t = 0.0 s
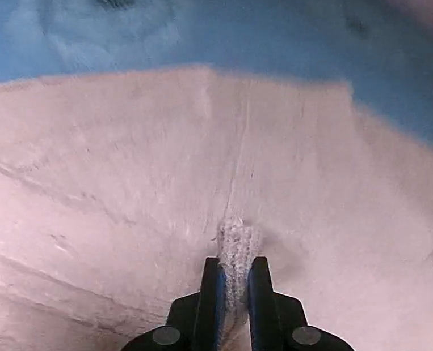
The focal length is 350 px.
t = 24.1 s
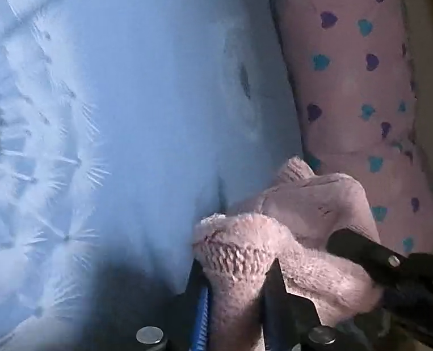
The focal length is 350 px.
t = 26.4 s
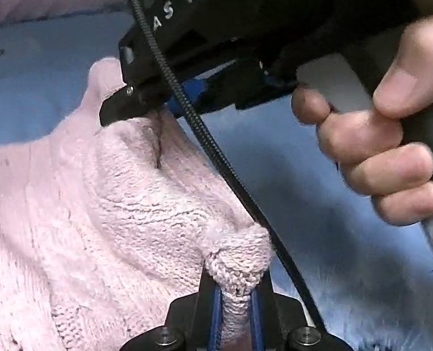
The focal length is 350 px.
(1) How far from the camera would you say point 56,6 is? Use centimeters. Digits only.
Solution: 63.6
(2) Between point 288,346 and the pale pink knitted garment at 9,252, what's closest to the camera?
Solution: point 288,346
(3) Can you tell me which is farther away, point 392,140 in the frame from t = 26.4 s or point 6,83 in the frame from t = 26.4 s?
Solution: point 6,83 in the frame from t = 26.4 s
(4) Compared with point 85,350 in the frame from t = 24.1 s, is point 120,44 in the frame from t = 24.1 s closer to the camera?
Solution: nope
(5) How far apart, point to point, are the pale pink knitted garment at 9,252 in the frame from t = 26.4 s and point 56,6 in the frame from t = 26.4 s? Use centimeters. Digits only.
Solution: 67.7
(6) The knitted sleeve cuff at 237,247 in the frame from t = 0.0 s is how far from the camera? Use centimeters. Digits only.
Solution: 16.9
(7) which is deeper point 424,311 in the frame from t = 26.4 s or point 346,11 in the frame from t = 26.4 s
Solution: point 424,311 in the frame from t = 26.4 s
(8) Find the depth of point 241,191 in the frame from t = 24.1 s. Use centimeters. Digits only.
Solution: 32.5
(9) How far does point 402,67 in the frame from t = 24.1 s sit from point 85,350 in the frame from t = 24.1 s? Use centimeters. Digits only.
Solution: 94.9
